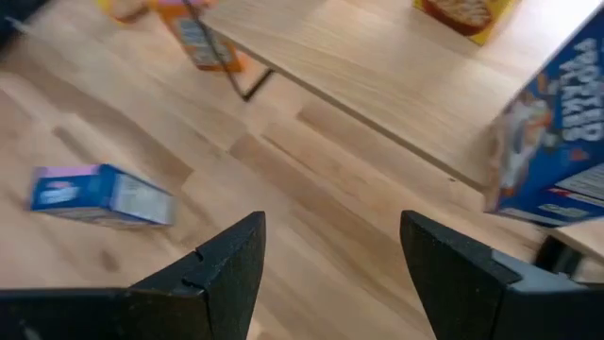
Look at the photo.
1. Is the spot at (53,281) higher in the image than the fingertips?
no
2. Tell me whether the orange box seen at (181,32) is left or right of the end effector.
left
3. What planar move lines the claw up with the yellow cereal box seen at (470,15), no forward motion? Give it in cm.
11.4 right; 8.5 up
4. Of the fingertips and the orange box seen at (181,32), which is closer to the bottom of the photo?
the fingertips
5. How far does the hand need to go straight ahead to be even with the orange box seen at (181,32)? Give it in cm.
32.6
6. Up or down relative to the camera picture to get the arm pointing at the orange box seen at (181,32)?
up
